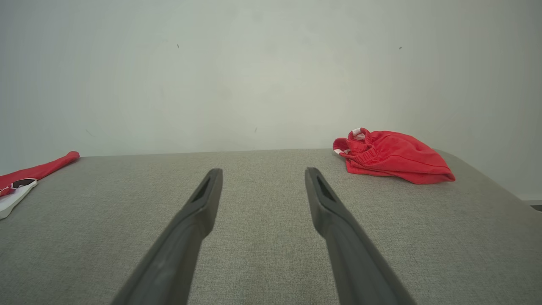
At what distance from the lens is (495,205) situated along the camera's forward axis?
0.858ft

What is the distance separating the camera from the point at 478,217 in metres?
0.243

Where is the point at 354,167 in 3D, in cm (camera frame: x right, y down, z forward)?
(13.9, 2.8, 34.4)

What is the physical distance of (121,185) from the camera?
0.349 meters

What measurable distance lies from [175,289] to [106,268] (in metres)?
0.232

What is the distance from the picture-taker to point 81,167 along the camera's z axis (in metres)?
0.439

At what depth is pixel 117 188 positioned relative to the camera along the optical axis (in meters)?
0.342

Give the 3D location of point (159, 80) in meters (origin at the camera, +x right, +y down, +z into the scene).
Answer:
(-0.307, -0.195, 0.566)

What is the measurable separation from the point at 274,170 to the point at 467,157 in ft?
1.973

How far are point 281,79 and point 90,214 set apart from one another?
1.548 feet

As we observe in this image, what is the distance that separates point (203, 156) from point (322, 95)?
13.34 inches

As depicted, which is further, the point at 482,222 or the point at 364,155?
the point at 364,155

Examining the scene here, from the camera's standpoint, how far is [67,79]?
1.923 ft

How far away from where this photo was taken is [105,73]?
57.0 cm

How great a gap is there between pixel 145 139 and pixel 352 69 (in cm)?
63.0

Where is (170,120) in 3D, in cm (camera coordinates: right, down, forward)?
(-29.6, -9.0, 61.1)

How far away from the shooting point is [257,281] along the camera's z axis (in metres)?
0.190

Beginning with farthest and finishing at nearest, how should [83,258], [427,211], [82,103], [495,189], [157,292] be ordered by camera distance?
[82,103] > [495,189] > [427,211] > [83,258] > [157,292]

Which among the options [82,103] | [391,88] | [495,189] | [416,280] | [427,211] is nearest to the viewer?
[416,280]

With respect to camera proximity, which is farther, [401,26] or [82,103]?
[82,103]

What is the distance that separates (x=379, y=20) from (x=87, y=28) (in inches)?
29.34

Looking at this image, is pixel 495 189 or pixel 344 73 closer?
pixel 495 189

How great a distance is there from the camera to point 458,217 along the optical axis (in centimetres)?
24.6
